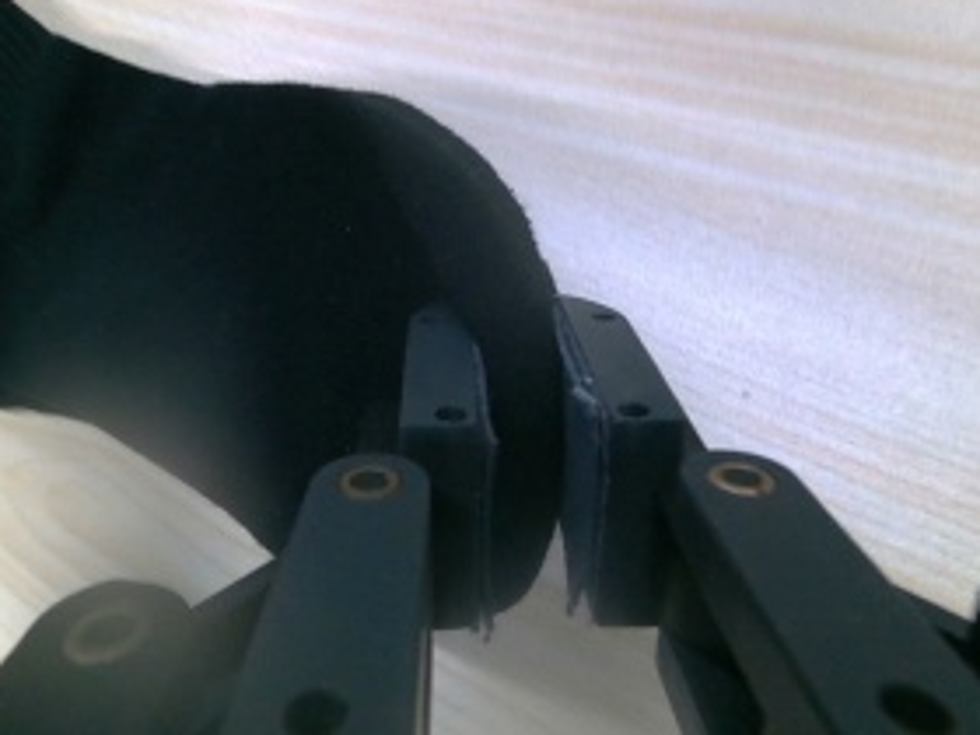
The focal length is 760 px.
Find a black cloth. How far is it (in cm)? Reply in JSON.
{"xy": [131, 250], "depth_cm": 17.8}
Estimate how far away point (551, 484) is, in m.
0.09
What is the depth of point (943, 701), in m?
0.05
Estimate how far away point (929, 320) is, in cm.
13.6
